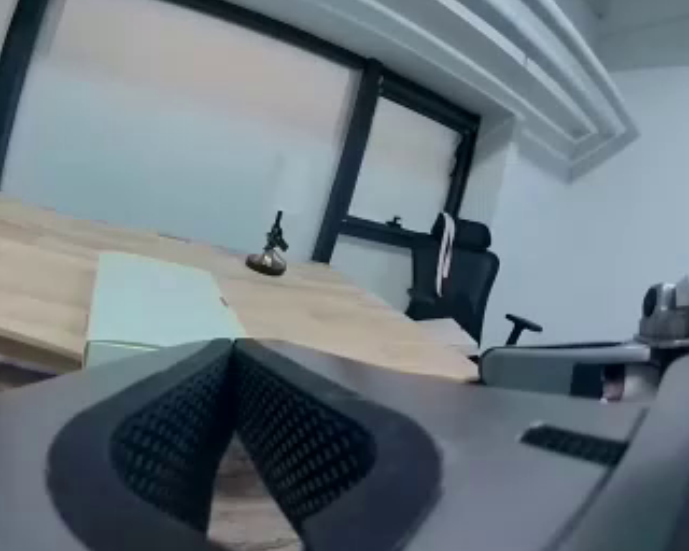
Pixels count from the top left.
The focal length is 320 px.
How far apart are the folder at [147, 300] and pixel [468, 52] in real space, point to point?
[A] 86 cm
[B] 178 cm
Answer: [B]
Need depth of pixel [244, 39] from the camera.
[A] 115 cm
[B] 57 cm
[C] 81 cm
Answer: [A]
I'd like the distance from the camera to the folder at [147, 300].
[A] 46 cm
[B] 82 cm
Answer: [A]
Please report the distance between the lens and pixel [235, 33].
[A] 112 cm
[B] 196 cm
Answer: [A]
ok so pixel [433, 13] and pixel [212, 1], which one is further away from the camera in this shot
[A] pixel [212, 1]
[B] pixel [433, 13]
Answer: [B]
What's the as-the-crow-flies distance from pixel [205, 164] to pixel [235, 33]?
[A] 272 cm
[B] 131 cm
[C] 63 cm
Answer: [C]
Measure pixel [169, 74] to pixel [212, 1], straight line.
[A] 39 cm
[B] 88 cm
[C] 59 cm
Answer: [A]
